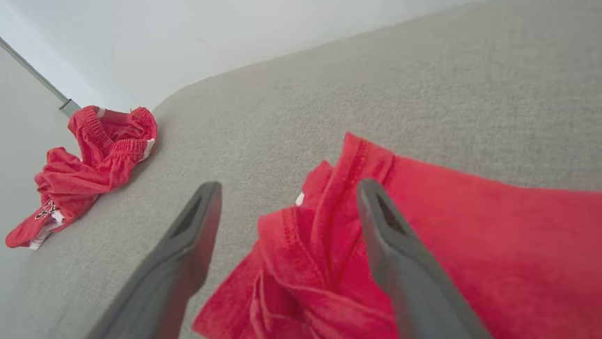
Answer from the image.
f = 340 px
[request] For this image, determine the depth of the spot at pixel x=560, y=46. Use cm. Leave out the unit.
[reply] 20
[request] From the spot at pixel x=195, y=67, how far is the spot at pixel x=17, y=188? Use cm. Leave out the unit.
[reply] 63
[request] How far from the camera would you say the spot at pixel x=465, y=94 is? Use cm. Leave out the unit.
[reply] 21
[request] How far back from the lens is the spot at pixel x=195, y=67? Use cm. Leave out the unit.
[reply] 73
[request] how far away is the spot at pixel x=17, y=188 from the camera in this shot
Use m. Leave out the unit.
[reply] 0.91
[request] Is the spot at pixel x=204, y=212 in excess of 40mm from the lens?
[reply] Yes.
